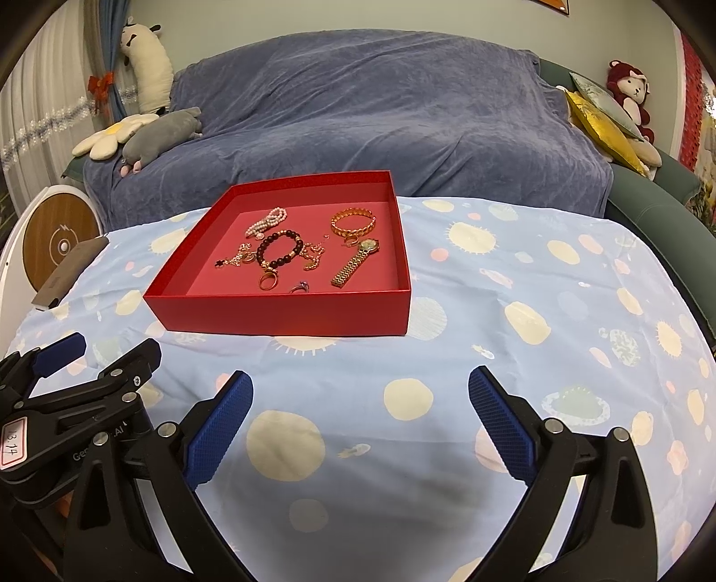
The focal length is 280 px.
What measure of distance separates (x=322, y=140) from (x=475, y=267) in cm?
68.0

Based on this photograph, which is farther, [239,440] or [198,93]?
[198,93]

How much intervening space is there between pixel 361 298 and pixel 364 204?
23.0 centimetres

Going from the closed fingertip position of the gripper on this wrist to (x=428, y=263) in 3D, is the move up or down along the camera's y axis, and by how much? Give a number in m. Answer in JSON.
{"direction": "up", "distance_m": 0.066}

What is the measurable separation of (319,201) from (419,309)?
0.765ft

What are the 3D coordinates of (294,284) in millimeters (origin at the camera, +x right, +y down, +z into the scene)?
(-64, -6, 273)

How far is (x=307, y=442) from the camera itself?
0.527 feet

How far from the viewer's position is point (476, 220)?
1.156 ft

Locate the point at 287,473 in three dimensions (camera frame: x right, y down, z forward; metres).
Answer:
(-0.045, 0.117, 0.144)

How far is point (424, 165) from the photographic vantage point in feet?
2.424

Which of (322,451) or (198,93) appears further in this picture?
(198,93)

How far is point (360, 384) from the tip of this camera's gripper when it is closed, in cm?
7.0

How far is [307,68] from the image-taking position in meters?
0.909

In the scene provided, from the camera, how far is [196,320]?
0.706 ft

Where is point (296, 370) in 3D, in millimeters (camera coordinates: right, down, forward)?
(-47, 61, 200)

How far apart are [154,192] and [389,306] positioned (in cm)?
106.8

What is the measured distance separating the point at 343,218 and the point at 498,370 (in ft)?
0.871

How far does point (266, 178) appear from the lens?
77.4 cm

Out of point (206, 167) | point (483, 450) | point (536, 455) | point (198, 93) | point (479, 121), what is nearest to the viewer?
point (536, 455)

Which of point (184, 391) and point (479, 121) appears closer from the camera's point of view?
point (184, 391)

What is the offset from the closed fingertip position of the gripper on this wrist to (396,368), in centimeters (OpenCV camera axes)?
(2.8, 2.2, 7.2)

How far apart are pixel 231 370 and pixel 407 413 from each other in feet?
0.455

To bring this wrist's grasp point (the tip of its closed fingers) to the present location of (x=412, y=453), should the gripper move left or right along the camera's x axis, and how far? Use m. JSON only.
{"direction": "right", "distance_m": 0.034}

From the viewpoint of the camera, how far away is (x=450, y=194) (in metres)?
0.770

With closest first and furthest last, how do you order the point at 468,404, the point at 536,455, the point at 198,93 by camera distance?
the point at 536,455 → the point at 468,404 → the point at 198,93

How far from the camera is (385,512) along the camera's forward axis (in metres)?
0.125

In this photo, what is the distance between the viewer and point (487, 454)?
0.144m
